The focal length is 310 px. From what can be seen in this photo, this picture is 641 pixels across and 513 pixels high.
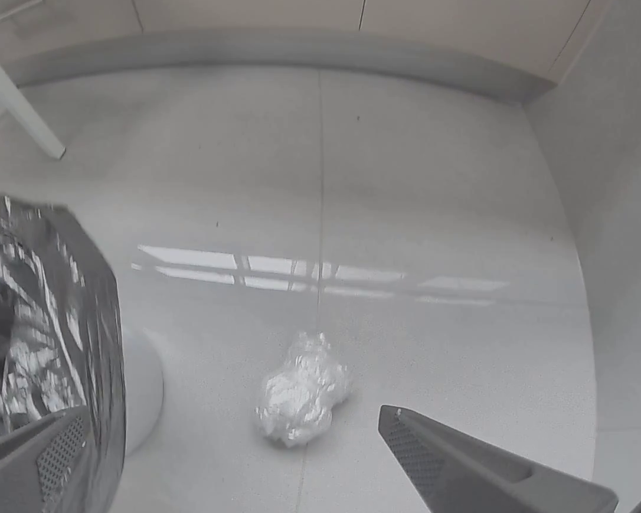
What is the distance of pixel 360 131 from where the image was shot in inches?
20.36

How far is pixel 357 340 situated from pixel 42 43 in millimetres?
783

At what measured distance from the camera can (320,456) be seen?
0.316 meters

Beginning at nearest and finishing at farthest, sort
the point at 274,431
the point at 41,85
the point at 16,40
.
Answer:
the point at 274,431
the point at 16,40
the point at 41,85

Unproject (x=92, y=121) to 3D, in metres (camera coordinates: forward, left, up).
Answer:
(0.450, 0.423, 0.273)

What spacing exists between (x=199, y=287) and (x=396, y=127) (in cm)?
43.1

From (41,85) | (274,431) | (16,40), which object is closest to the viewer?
(274,431)

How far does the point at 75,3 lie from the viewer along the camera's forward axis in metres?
0.318

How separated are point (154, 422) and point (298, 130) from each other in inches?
18.96

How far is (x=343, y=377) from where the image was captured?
302mm

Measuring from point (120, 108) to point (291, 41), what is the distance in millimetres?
359

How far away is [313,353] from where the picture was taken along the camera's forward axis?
307mm

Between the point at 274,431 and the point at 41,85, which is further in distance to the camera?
the point at 41,85

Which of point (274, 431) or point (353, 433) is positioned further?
point (353, 433)

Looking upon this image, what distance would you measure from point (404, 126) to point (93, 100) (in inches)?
24.43

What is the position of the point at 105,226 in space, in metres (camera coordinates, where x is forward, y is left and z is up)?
(0.372, 0.312, 0.046)

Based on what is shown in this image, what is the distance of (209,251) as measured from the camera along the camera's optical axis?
0.387 metres

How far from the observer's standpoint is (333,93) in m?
0.550

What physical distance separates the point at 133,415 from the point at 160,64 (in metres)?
0.671

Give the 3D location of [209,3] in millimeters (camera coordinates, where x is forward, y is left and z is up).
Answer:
(389, 152, 418)

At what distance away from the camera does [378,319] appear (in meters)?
0.393

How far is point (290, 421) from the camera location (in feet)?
0.862

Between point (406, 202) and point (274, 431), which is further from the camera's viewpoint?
point (406, 202)
